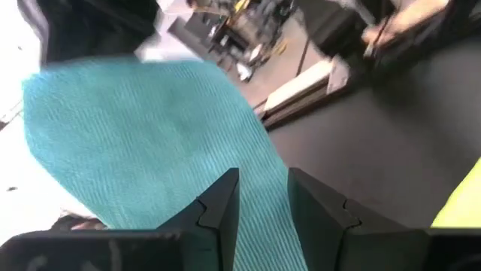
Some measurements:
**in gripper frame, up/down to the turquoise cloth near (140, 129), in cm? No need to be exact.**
Up by 2 centimeters.

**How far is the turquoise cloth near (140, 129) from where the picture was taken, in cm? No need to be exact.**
12 centimeters.

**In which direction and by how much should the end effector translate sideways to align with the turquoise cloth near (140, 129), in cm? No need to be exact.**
Left by 6 centimeters.

